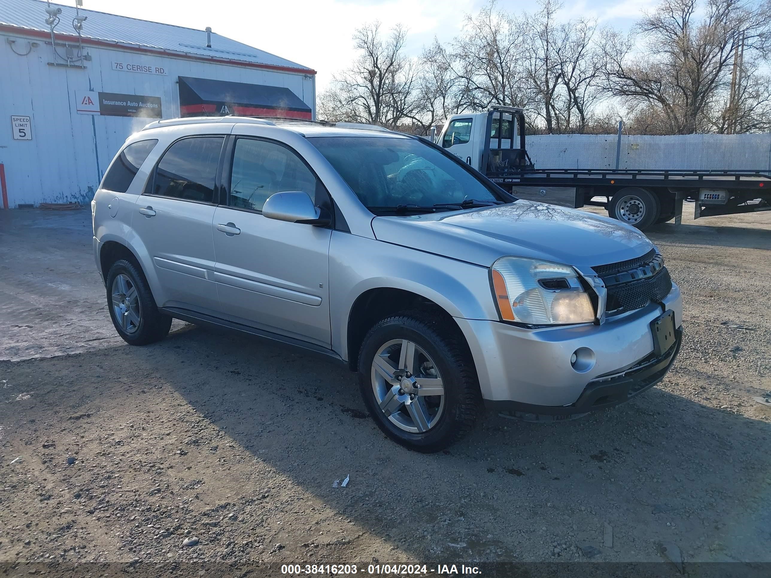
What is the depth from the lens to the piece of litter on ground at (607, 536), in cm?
267.2
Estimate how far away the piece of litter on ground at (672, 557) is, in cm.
256.6
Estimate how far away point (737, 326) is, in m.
5.656
